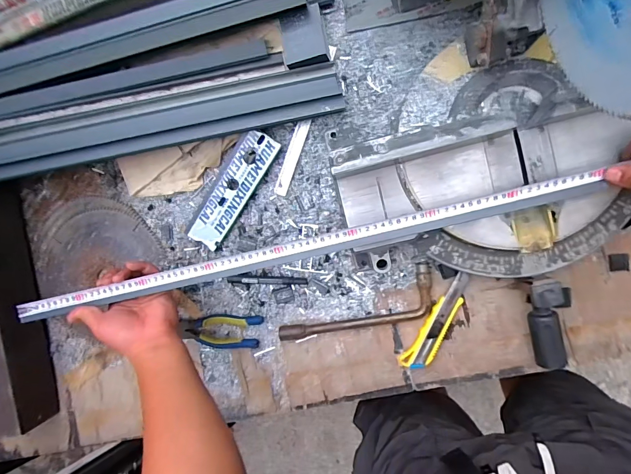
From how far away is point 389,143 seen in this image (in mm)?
478

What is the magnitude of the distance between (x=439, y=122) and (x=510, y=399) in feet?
2.17

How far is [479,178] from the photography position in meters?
0.48

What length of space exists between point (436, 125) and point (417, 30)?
184 millimetres

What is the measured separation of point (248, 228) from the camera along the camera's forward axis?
0.63 meters

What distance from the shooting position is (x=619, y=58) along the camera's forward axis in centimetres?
27.3

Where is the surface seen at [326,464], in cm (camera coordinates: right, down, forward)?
(4.1, 83.9, 137.1)

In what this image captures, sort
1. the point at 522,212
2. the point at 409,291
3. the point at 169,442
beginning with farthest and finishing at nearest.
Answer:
1. the point at 409,291
2. the point at 522,212
3. the point at 169,442

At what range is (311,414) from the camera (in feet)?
4.44

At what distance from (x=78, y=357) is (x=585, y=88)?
84.0 cm

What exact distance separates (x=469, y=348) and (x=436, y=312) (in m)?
0.08

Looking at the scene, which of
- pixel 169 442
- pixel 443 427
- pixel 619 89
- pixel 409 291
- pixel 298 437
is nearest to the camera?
pixel 619 89

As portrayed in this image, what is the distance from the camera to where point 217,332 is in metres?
0.65

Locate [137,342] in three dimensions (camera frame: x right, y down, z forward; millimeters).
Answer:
(-235, 139, 490)

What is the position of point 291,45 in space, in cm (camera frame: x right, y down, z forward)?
(-3.4, -27.9, 54.0)

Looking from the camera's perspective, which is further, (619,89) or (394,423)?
(394,423)

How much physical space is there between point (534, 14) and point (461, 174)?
18.5 centimetres

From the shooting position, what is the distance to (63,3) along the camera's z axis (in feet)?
1.80

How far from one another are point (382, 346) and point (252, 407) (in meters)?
0.25

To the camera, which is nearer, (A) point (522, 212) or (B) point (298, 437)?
(A) point (522, 212)

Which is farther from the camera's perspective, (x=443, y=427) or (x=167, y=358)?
(x=443, y=427)

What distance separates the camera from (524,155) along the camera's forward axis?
0.48 m

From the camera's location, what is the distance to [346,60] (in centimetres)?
56.2
